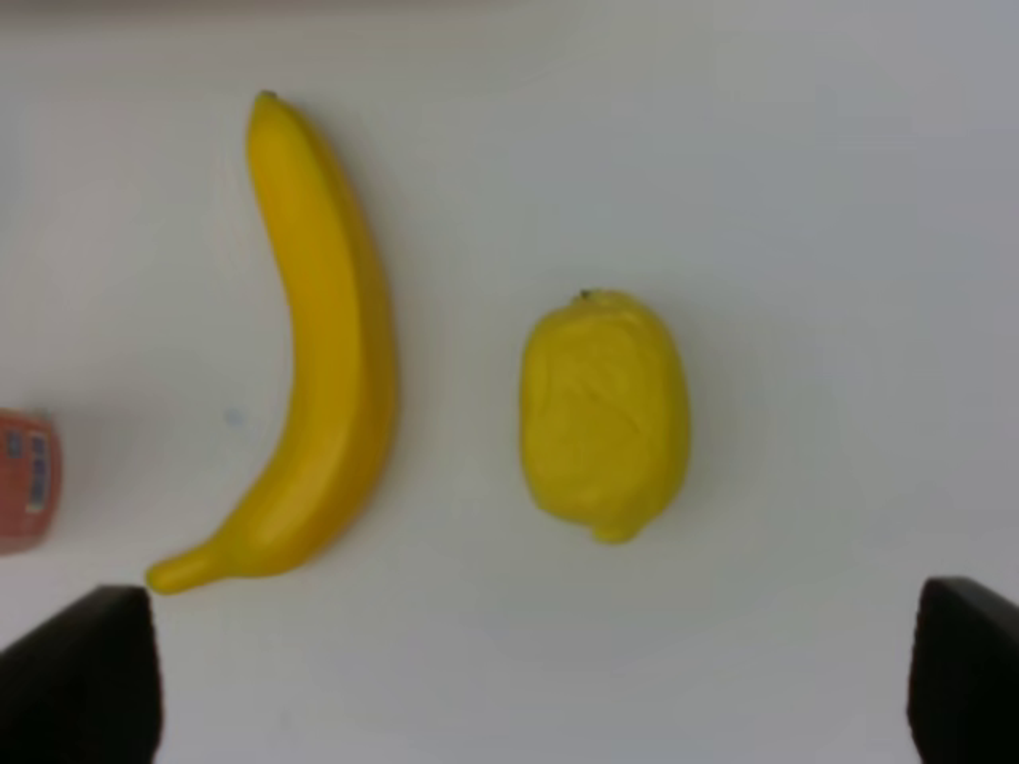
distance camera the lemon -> 30.7 centimetres
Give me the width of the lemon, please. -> 5.6 centimetres
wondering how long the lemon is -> 8.7 centimetres
